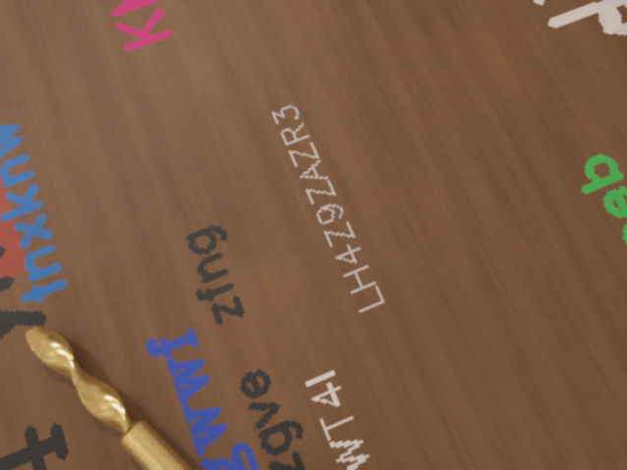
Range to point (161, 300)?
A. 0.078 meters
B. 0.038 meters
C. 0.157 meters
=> C. 0.157 meters
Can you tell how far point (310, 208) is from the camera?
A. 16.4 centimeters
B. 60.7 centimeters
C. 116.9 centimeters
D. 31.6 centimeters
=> A. 16.4 centimeters
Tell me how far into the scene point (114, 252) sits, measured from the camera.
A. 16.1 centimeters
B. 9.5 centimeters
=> A. 16.1 centimeters
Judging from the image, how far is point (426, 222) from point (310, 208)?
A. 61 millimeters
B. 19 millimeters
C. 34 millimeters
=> C. 34 millimeters
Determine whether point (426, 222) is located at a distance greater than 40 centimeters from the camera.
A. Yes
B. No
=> B. No
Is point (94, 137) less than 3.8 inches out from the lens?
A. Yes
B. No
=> B. No
